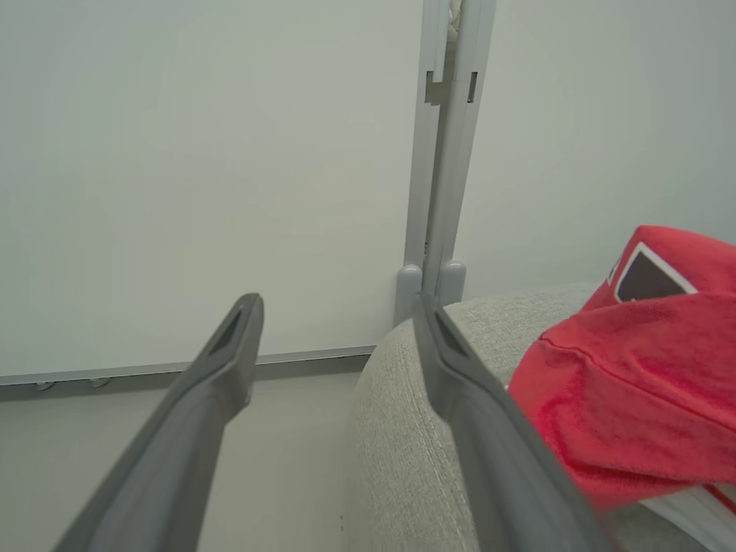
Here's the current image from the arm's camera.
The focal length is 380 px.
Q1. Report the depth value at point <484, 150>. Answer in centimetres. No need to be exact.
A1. 50 cm from the camera.

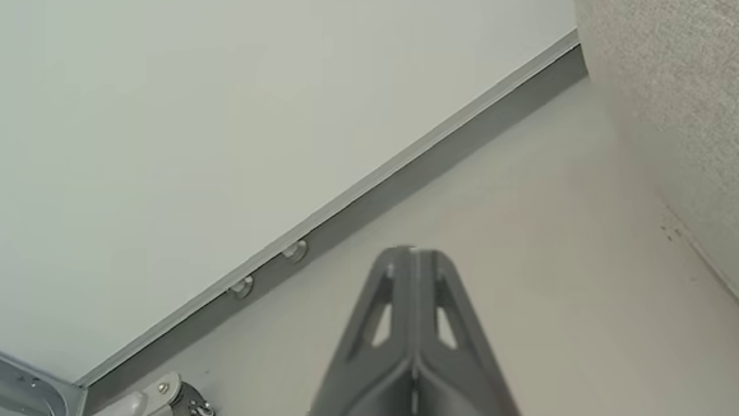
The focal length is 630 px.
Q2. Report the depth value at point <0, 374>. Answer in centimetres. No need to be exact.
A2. 82 cm from the camera.

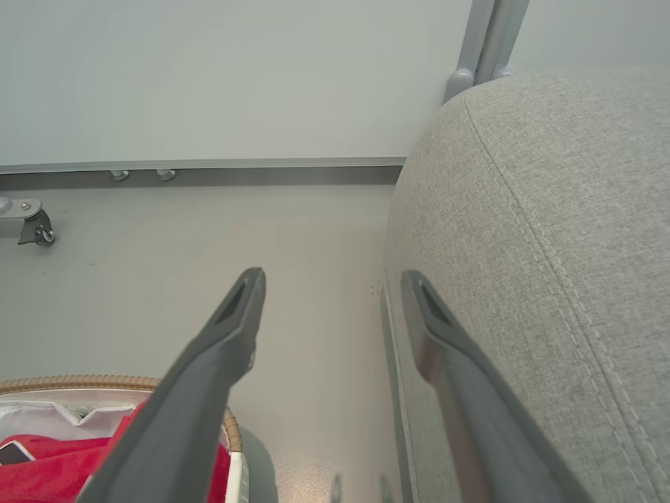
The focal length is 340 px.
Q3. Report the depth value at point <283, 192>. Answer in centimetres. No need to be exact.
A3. 66 cm from the camera.

